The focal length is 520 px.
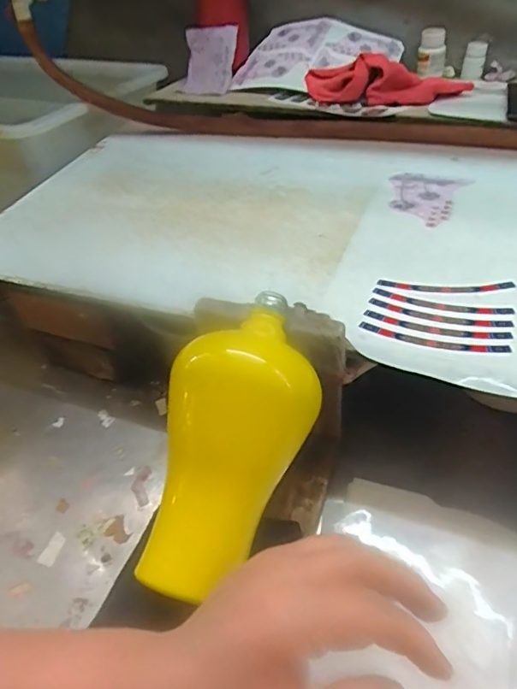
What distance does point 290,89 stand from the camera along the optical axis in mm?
771

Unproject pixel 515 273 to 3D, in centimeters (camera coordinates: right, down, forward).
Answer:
(22.5, -6.2, 45.6)

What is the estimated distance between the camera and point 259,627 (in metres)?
0.221

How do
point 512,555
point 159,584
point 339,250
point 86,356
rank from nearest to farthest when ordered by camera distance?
point 159,584 < point 512,555 < point 339,250 < point 86,356

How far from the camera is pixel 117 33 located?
881mm

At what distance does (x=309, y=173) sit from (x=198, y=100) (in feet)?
0.878

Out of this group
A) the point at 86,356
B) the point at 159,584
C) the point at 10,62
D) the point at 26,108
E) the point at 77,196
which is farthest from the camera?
the point at 10,62

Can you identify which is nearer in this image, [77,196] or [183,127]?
[77,196]

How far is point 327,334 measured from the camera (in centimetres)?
37.5

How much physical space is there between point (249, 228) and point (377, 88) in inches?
12.75

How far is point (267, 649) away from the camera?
0.216m

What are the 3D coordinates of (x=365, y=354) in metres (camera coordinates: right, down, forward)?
(0.083, 0.008, 0.406)

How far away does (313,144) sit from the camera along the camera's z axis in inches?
27.13

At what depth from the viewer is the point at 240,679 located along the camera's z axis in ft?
0.695

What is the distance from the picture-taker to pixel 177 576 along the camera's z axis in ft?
1.065

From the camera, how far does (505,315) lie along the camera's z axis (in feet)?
1.363

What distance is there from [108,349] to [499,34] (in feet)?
2.373

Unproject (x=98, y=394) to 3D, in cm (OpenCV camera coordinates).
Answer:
(-17.4, 5.4, 56.8)

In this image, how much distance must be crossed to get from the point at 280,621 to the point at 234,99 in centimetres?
74.1

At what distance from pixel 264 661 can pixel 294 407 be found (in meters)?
0.170

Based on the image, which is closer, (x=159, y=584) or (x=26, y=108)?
(x=159, y=584)

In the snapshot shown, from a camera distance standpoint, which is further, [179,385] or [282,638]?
[179,385]

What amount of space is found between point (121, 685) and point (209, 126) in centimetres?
68.9
